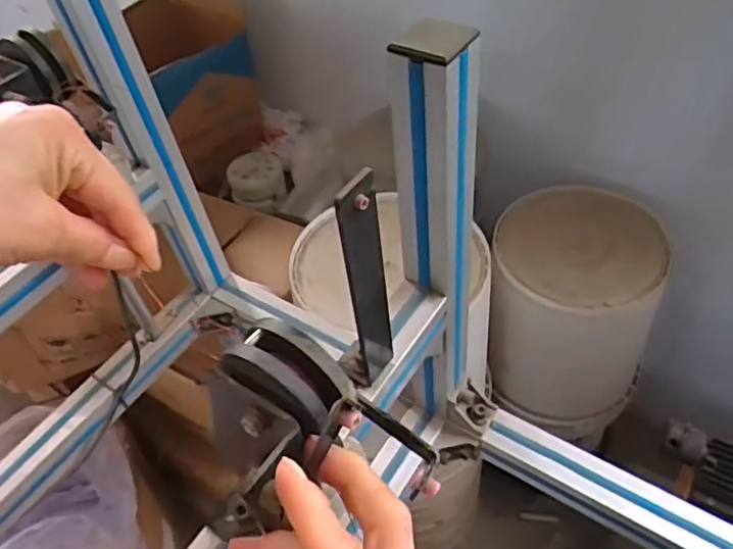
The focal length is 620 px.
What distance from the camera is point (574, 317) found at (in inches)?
38.46

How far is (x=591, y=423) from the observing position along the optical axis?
3.883 feet

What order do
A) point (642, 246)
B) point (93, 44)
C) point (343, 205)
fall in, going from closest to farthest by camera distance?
point (343, 205), point (93, 44), point (642, 246)

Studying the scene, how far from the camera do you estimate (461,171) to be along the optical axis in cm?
41.9

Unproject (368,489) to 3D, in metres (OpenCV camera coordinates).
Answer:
(0.001, 0.080, 0.231)

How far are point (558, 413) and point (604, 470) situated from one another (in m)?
0.586

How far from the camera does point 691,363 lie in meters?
1.312

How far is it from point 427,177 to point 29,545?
96.3 cm

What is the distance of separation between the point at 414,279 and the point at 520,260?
0.570 m

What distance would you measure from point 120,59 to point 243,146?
865 millimetres

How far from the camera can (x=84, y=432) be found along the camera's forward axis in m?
0.704

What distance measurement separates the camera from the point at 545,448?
614 millimetres

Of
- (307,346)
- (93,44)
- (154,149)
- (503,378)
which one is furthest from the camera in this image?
(503,378)

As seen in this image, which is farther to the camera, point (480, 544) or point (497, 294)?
point (480, 544)

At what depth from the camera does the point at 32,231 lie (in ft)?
0.753

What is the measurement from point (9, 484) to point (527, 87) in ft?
4.307

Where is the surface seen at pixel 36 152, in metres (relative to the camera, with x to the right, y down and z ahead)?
(-0.123, -0.046, 0.232)

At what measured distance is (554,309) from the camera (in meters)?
0.960

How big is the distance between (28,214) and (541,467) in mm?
536

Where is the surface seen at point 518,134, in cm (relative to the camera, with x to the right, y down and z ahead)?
(37.5, -34.7, 153.5)

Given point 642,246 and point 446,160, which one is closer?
point 446,160

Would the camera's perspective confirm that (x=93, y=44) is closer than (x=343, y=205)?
No

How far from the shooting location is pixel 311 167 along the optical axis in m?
1.322
